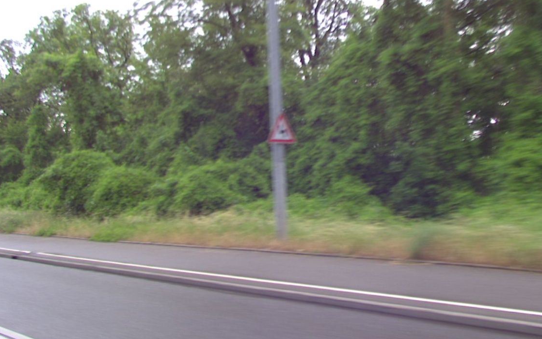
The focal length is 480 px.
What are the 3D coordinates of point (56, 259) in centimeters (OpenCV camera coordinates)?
(-565, 231, 1269)

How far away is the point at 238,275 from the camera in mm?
9062

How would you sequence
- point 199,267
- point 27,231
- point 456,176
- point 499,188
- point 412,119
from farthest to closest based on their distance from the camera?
1. point 27,231
2. point 412,119
3. point 456,176
4. point 499,188
5. point 199,267

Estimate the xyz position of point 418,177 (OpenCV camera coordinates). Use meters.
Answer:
(5.21, 0.28, 17.06)

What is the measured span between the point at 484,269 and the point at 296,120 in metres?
13.9

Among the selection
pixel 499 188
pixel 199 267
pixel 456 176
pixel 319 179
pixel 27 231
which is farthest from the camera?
pixel 27 231

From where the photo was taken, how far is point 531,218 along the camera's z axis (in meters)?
9.45

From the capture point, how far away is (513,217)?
1064 cm

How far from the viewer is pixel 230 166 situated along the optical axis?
18868 mm

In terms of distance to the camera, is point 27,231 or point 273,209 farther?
point 27,231

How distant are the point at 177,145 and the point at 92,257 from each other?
1066 cm

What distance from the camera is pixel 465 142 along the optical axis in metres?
15.7

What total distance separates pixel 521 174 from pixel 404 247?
18.8 feet

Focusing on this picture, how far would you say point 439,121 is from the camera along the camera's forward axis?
16.7m

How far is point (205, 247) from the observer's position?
12.8m

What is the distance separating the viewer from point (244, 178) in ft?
62.1

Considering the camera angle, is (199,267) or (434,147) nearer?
(199,267)

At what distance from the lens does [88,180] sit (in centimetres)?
2172

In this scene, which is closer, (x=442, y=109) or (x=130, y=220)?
(x=442, y=109)

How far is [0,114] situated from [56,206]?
44.2 meters

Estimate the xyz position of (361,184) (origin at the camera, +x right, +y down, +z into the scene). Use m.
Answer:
(3.48, 0.57, 18.42)

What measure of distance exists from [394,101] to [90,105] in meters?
17.1

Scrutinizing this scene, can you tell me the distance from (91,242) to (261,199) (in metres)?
6.44
